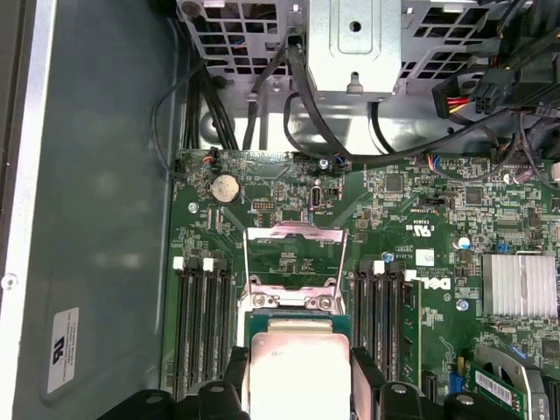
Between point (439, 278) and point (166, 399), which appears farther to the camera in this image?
point (439, 278)

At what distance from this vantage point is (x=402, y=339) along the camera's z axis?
237mm

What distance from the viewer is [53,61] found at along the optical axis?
0.367 ft

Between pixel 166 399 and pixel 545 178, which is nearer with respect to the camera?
pixel 166 399

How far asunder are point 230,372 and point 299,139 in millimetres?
191

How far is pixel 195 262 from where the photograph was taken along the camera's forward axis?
23.4cm

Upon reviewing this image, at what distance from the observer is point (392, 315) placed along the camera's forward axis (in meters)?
0.241

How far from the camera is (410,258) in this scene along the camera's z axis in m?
0.248

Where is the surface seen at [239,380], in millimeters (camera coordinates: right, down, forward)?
(-14, 57, 118)

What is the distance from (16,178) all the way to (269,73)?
0.195 metres

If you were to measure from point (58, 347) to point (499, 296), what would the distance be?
255 millimetres

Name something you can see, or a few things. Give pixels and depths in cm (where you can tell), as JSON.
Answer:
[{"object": "motherboard", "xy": [394, 219], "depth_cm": 25.1}, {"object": "cpu cover", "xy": [296, 234]}, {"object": "coin battery", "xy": [226, 187], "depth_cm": 25.1}, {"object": "ribbed silver heat sink", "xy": [519, 283], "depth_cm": 23.4}]

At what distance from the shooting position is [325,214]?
0.252m

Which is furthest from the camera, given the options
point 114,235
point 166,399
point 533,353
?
point 533,353

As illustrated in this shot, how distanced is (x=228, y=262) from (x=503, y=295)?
0.624ft

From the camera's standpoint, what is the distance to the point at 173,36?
25.1 cm

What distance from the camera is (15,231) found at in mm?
104

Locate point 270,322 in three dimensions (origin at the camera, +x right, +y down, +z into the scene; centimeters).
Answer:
(-0.4, 4.7, 15.0)
